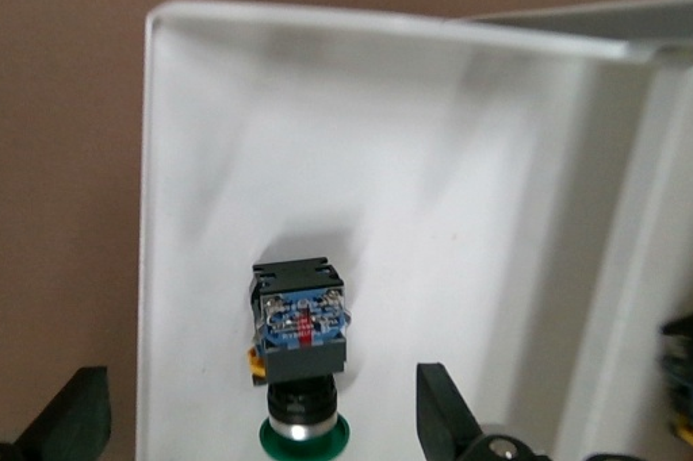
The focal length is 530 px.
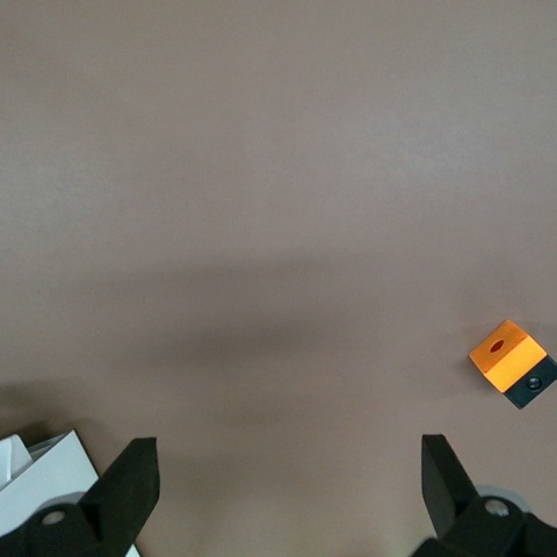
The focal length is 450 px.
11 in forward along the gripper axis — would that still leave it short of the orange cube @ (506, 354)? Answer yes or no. Yes.
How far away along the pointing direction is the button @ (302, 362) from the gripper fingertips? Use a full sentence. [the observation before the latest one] Projected onto the approach axis, the distance from the fingertips to the button @ (302, 362) comes to 1.0 in.
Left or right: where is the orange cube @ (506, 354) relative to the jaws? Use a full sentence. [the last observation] To center on the orange cube @ (506, 354), the arm must translate right.
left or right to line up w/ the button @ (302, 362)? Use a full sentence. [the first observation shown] Relative to my fingers, the button @ (302, 362) is on my right.
